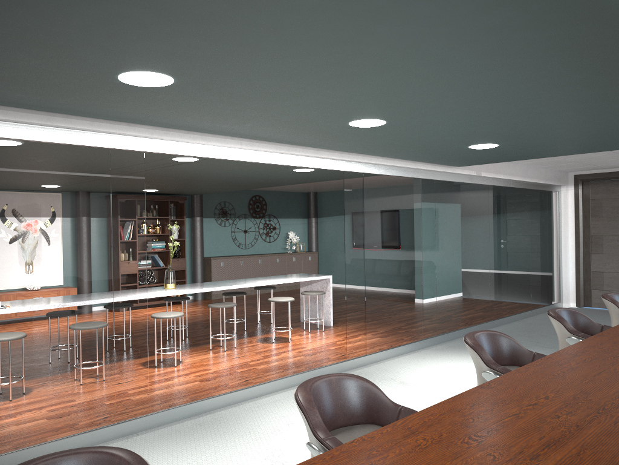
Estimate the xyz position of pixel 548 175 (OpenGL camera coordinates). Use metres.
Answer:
(3.64, 0.87, -8.17)

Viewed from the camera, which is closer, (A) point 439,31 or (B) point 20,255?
(A) point 439,31

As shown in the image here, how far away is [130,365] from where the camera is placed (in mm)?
3563

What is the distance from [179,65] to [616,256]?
8092 mm

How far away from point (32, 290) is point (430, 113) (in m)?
2.60

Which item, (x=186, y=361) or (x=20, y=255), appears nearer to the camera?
(x=20, y=255)

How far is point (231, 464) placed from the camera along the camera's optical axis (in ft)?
10.1

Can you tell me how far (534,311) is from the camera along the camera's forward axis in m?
7.95

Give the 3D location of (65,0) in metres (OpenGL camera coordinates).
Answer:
(-0.74, 0.70, -1.62)

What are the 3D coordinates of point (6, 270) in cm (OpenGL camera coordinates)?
(-172, -21, -304)

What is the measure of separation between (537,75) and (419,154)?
2.60 meters

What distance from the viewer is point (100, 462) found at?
54.8 inches

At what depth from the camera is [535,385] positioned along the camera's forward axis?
2.10 metres

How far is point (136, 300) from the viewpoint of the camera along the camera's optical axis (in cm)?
360

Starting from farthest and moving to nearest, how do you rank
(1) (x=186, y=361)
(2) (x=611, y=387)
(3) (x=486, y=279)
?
(3) (x=486, y=279), (1) (x=186, y=361), (2) (x=611, y=387)

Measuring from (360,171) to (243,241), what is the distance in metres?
6.66

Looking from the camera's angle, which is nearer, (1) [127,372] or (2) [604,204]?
(1) [127,372]

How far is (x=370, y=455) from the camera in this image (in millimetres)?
1473

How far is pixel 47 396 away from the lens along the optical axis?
10.5 ft

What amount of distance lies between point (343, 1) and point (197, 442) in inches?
110

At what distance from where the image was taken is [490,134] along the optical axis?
4.08 m

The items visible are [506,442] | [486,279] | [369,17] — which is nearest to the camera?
[506,442]

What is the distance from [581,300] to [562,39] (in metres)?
7.65
